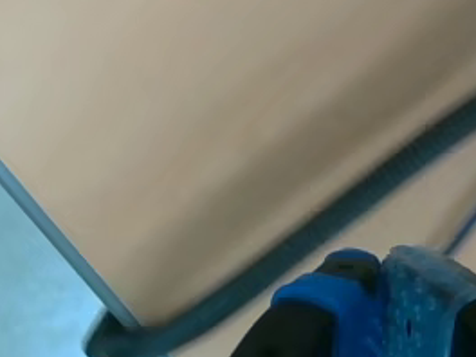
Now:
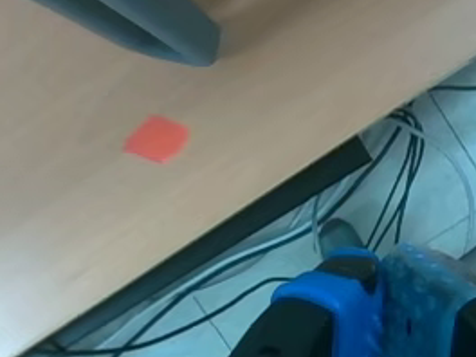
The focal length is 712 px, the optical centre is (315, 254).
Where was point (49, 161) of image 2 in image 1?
out of view
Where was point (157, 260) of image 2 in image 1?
out of view
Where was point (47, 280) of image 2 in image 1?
out of view
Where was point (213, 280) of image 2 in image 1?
out of view
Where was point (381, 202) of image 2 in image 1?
out of view
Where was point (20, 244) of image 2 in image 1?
out of view
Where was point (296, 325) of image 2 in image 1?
on the gripper
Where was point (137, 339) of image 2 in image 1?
out of view
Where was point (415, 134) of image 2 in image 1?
out of view
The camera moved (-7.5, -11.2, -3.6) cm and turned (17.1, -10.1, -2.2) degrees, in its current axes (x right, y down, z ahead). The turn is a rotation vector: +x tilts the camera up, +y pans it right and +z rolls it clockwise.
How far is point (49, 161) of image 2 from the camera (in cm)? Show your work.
Same point in image 1: out of view, so can't triangulate
Depth by eye ≈ 33.0 cm
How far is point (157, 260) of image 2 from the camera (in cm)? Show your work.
Same point in image 1: out of view, so can't triangulate
Depth by eye ≈ 33.4 cm
